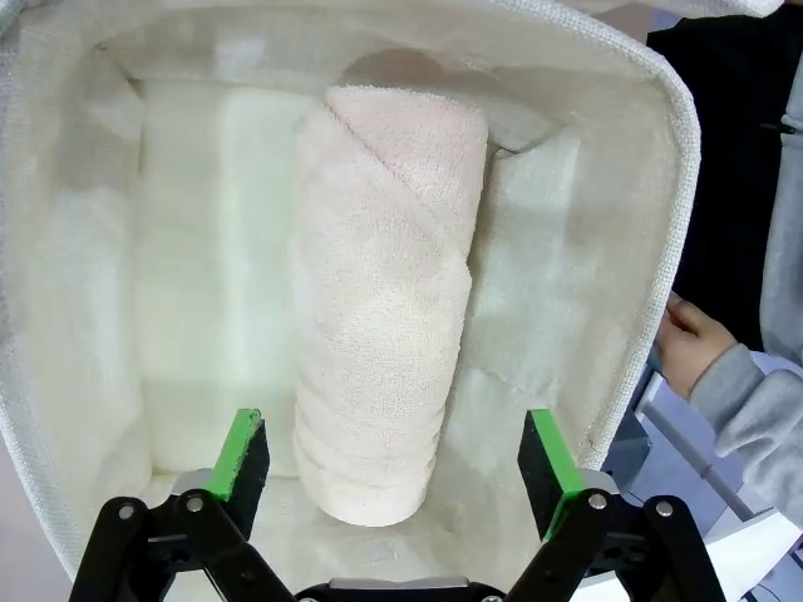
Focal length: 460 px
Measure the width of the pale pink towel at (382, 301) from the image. Looks like 6.8 centimeters.
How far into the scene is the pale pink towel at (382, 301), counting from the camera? 17.0 centimeters or so.
